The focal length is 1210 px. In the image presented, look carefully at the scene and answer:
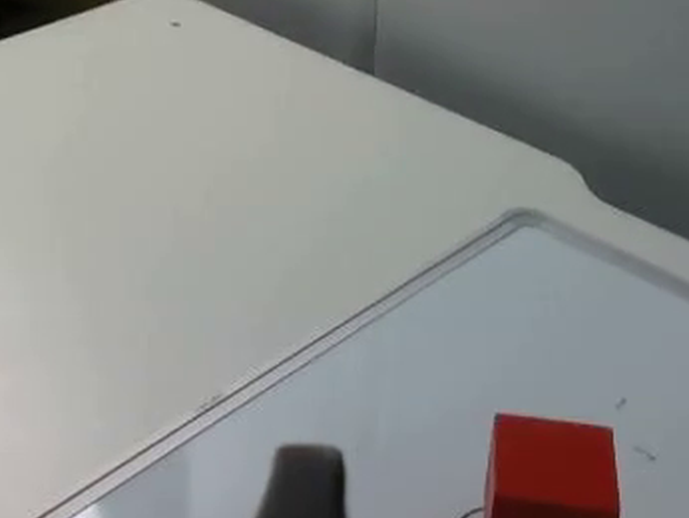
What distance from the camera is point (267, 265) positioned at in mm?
795

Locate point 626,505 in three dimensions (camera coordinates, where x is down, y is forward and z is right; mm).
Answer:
(123, 628, 141)

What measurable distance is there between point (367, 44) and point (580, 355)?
0.455 metres

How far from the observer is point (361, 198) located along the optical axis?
34.13 inches

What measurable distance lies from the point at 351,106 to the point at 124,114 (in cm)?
18.4

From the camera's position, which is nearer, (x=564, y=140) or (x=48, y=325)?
(x=48, y=325)

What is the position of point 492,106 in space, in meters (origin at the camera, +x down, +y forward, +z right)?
(-0.126, 1.009, 0.123)

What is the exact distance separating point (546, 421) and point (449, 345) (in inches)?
7.99

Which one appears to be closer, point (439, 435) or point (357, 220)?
point (439, 435)

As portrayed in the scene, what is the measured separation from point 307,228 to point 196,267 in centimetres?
8.8

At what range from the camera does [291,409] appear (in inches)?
26.63

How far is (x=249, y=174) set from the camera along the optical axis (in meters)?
0.891

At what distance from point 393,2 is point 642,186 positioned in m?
0.269

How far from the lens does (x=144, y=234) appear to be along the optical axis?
2.694 ft

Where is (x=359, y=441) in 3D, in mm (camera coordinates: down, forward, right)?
(98, 657, 8)

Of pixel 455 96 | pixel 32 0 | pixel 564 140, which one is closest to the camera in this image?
pixel 564 140

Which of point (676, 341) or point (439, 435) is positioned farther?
point (676, 341)

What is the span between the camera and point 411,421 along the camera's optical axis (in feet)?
2.203

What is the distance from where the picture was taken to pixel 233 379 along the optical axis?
70.0cm

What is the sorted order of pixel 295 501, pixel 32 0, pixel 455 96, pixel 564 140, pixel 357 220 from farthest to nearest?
pixel 32 0 → pixel 455 96 → pixel 564 140 → pixel 357 220 → pixel 295 501

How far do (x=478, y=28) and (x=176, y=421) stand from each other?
465 mm

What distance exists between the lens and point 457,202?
86.6 centimetres

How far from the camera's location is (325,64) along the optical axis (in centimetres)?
104.4
